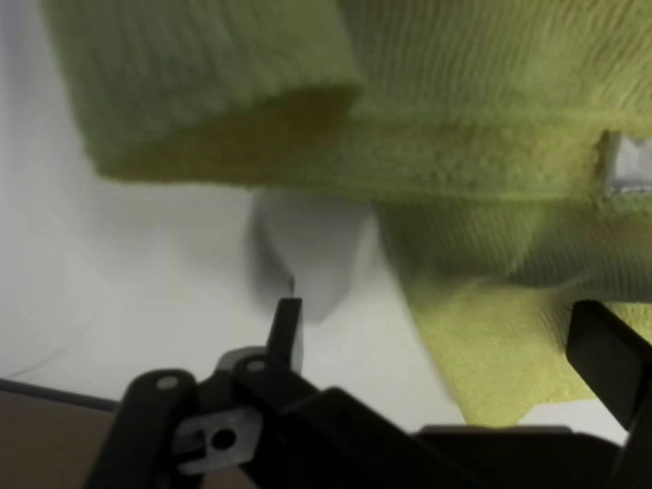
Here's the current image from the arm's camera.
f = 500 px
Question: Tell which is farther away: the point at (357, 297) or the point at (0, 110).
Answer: the point at (357, 297)

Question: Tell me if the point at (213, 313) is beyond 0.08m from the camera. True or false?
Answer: true

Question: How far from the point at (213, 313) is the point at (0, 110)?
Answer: 0.086m

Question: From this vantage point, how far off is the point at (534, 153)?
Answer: 0.124m

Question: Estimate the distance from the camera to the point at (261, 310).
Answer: 0.174m

